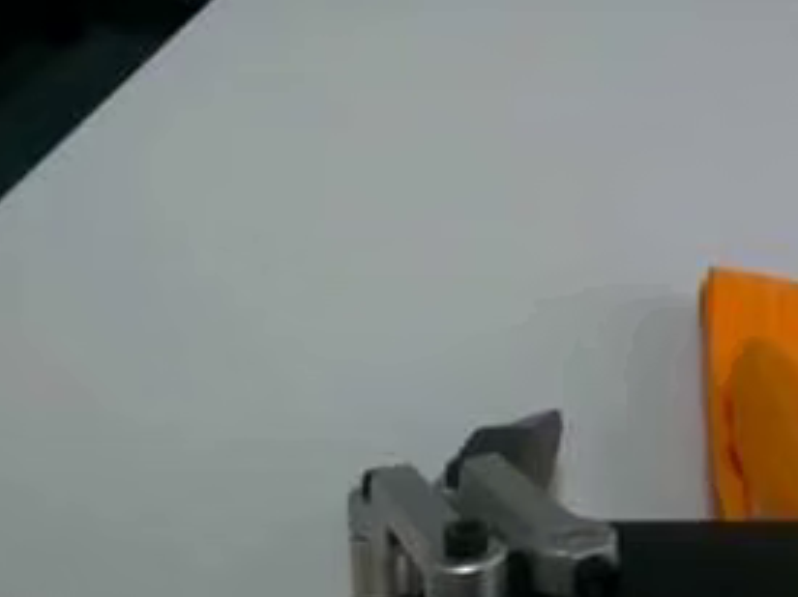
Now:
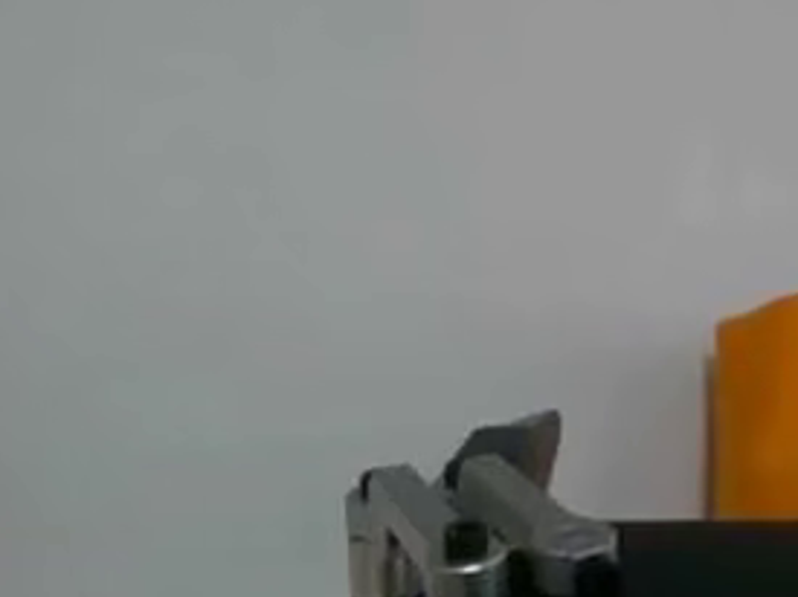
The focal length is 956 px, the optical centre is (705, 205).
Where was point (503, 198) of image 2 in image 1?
[665, 161]
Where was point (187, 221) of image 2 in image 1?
[409, 187]
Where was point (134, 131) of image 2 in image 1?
[373, 128]
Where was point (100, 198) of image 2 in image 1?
[347, 174]
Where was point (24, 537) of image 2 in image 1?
[287, 391]
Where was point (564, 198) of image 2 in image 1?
[720, 159]
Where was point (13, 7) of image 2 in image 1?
[292, 52]
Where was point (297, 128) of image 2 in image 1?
[495, 119]
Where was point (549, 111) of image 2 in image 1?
[710, 94]
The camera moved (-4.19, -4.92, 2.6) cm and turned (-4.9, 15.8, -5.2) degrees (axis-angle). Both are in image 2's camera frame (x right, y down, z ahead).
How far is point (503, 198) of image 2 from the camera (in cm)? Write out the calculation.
Match in image 1: (665, 161)
Lens distortion: small
Without the rotation = (665, 161) rotated by (4.9, -15.8, 5.2) degrees = (398, 58)
Parallax in y = 58 - 198 = -140 px
Pixels from centre = 58 - 205 = -147 px
Depth = (focal length * move down - pixels from centre * move ahead) / parallax = (956 * (-4.92) - (-147) * 2.6) / (-140) = (-4703.52 - (-382.2)) / (-140) = -4321.32 / (-140) = 30.9 cm
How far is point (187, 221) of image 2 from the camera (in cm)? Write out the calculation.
Match in image 1: (409, 187)
Lens distortion: small
Without the rotation = (409, 187) rotated by (4.9, -15.8, 5.2) degrees = (88, 52)
Parallax in y = 52 - 221 = -169 px
Pixels from centre = 52 - 205 = -153 px
Depth = (focal length * move down - pixels from centre * move ahead) / parallax = (956 * (-4.92) - (-153) * 2.6) / (-169) = (-4703.52 - (-397.8)) / (-169) = -4305.72 / (-169) = 25.5 cm
